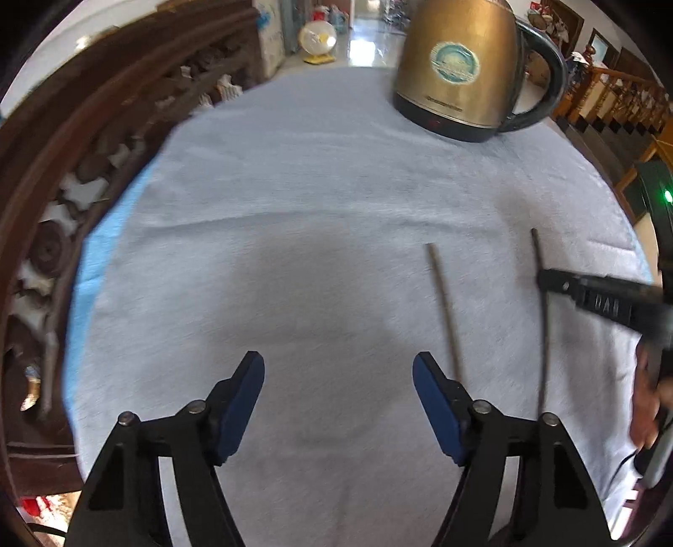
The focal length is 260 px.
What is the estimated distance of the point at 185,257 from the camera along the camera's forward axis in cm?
19.5

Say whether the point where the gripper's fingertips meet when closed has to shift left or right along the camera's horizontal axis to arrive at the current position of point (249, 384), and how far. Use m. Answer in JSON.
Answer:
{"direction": "left", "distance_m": 0.034}

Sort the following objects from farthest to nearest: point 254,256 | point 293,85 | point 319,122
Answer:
point 293,85
point 319,122
point 254,256

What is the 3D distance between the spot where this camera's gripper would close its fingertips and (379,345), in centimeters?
5.0

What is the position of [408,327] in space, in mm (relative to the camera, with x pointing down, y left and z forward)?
(27, -51, 175)

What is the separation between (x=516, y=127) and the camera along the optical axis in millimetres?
236

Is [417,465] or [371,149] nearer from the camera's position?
[417,465]

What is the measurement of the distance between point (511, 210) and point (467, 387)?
190 millimetres

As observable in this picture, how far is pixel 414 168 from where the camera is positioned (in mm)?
235

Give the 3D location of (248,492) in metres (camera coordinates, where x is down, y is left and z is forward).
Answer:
(0.141, 0.060, 0.129)

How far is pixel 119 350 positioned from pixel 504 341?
31.9 centimetres

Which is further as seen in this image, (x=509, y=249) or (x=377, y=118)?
(x=377, y=118)

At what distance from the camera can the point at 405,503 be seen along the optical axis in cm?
12.7

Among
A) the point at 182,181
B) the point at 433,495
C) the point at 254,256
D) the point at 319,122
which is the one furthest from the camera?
the point at 319,122

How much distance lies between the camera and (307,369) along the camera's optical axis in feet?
0.54

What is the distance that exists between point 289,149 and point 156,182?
166mm

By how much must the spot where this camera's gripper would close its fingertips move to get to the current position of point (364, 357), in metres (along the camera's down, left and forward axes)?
(0.011, -0.020, 0.037)

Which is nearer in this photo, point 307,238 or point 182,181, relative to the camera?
point 307,238

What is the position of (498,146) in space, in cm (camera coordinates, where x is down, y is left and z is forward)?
(-19.8, -22.6, 26.6)

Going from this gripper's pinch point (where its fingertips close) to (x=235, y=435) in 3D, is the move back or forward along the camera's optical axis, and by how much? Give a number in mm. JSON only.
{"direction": "back", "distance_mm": 59}

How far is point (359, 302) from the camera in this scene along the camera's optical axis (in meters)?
0.18

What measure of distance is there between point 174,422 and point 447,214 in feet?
0.79

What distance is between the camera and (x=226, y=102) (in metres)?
0.30

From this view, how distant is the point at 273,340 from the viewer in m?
0.17

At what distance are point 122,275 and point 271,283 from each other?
157 mm

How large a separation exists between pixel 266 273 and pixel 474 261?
0.17 meters

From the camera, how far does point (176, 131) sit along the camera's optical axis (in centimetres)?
27.9
